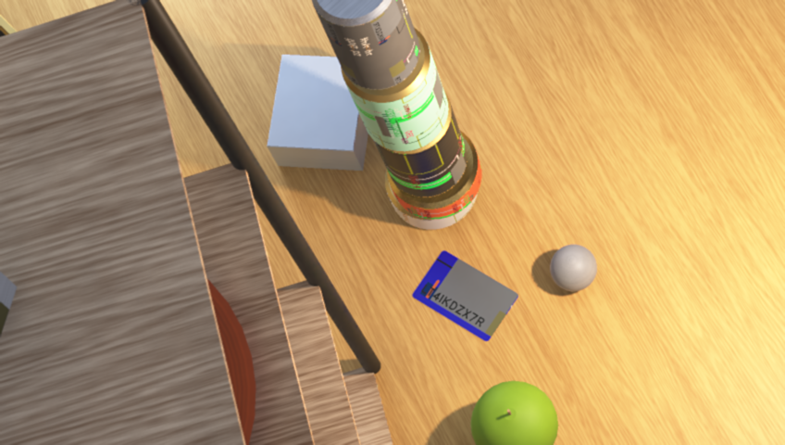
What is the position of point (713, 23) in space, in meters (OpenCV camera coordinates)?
(0.306, -0.190, 1.833)

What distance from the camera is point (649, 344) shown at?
1.732 metres

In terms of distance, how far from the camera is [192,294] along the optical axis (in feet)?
3.338

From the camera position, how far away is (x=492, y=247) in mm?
1791

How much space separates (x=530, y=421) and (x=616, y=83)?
0.361 m

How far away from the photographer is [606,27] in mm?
1851

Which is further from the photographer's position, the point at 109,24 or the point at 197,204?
the point at 197,204

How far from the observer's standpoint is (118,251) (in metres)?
1.034

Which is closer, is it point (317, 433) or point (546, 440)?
point (317, 433)

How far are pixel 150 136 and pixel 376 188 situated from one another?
78.6cm

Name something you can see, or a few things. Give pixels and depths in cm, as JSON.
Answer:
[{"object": "ball", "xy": [573, 267], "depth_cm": 172.6}, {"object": "box", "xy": [316, 117], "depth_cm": 181.5}]

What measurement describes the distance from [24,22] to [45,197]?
95.0 cm

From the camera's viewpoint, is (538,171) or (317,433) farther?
(538,171)

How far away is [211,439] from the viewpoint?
98.7 cm

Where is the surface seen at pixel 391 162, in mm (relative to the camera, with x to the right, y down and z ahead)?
(-1, -52, 1681)

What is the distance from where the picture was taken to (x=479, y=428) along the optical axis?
1669 mm

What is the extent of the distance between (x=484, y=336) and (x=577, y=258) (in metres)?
0.114

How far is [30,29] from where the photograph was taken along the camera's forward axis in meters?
1.093
